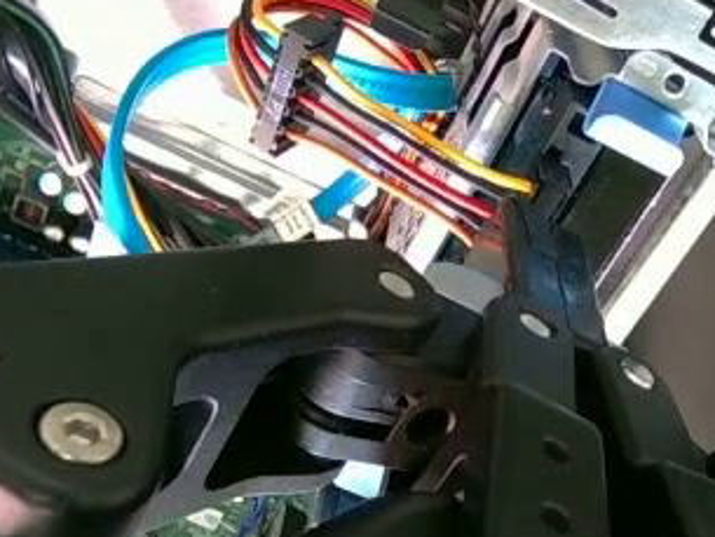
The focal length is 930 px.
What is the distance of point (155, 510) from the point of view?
0.312 feet

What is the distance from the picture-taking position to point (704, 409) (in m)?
0.247

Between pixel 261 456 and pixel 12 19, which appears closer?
pixel 261 456

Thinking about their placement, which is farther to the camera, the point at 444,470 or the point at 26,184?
the point at 26,184

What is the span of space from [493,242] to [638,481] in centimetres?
5.7

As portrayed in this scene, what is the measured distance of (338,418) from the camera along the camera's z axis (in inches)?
4.38

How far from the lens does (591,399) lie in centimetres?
11.9

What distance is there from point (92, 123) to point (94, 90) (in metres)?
0.070

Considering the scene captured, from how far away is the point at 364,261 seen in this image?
0.115m

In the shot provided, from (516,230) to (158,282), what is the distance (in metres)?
0.069

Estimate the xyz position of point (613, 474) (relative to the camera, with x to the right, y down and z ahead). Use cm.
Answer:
(3.0, 2.4, 10.6)

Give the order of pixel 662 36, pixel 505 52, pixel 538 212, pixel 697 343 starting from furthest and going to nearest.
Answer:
1. pixel 697 343
2. pixel 505 52
3. pixel 538 212
4. pixel 662 36

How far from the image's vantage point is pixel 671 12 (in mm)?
131

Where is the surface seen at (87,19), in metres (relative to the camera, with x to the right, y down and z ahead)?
(-0.087, -0.081, 0.320)

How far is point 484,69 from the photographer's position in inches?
8.23

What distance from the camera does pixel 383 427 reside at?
4.43 inches

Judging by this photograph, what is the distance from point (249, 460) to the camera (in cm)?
10.8

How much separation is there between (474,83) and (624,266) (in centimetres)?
6.4

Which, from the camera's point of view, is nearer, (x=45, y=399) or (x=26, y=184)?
(x=45, y=399)

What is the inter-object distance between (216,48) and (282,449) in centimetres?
9.4

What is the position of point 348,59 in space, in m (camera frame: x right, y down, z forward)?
(-0.001, -0.042, 0.191)

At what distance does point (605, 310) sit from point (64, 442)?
0.121 m

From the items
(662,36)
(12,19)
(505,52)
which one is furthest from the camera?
(12,19)
